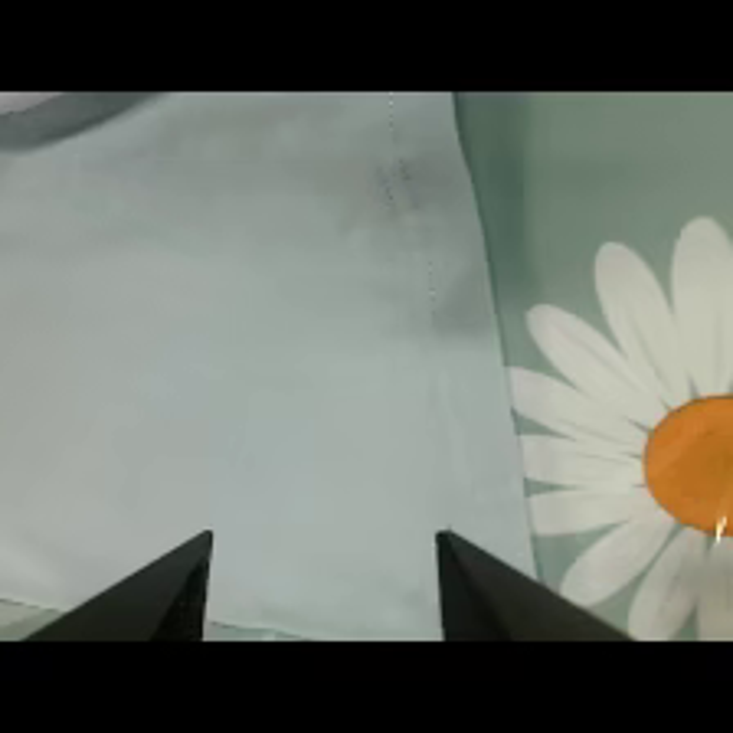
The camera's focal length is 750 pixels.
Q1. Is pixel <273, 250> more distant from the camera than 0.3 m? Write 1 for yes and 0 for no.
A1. 0

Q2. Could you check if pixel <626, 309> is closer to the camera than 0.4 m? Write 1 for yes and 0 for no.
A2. 1

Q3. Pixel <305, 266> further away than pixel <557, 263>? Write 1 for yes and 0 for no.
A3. 1

